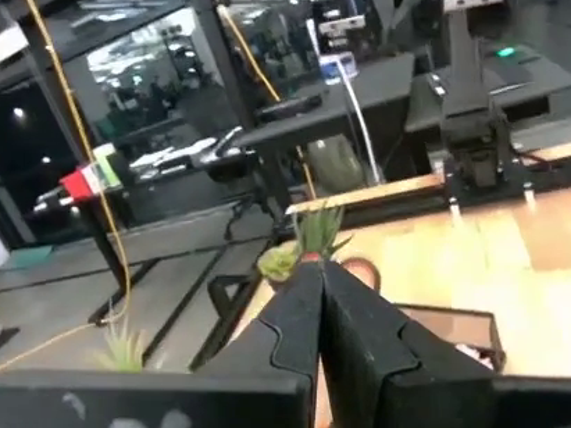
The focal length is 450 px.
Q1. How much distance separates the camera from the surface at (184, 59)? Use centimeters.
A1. 345.0 centimeters

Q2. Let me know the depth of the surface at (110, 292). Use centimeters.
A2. 310.9 centimeters

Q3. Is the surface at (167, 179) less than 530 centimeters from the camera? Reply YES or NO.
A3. YES

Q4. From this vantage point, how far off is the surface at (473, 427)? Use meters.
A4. 0.041 meters

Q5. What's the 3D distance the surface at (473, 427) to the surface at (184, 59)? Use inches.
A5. 146.1 inches

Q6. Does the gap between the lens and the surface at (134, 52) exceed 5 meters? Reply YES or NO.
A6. NO

